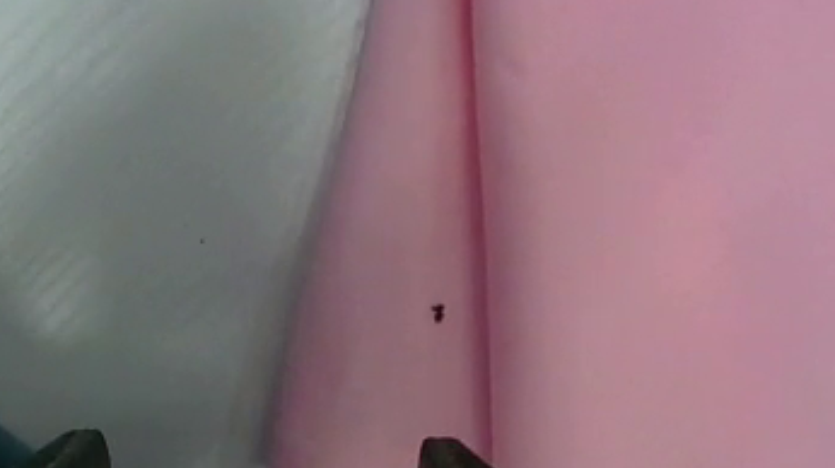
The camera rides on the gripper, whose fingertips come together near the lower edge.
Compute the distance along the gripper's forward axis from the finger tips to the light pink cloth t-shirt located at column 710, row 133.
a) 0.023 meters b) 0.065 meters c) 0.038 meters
b)
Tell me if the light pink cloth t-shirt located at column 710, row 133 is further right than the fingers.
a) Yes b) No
a)
